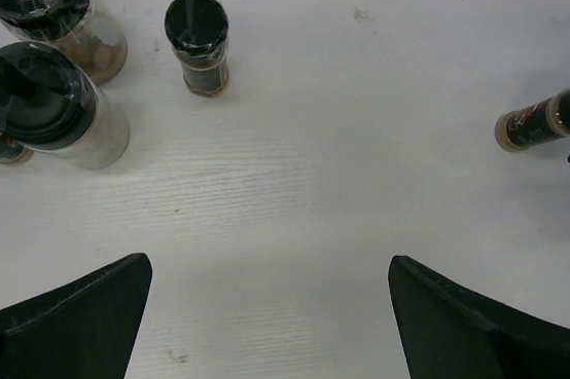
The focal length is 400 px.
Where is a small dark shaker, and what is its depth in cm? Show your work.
Position in the image: (198, 44)
Opposite edges: (171, 43), (227, 43)
Size in the image = 227 - 171 = 56 px
Actual size ~ 3.6 cm
Distance = focal length * actual size / size in the image = 400 * 3.6 / 56 = 25.7 cm
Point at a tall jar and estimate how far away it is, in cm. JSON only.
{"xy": [50, 6], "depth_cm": 24.2}
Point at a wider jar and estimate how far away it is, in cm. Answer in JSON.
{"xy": [56, 107], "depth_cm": 23.9}
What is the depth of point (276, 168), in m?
0.364
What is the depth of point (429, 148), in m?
0.383
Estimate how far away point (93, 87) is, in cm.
26.6
